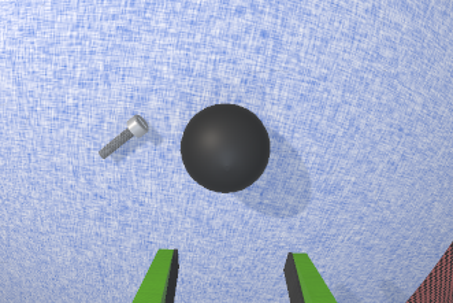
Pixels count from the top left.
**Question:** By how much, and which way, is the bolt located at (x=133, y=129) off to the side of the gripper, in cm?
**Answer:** 7.9 cm to the left

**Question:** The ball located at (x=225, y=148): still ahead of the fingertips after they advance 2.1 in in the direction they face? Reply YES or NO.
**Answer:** YES

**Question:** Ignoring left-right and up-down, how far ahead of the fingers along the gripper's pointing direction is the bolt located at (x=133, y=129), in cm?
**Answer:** 13.4 cm

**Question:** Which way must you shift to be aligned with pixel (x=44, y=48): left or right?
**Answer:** left

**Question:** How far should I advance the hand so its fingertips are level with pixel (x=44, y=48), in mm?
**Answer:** 153 mm

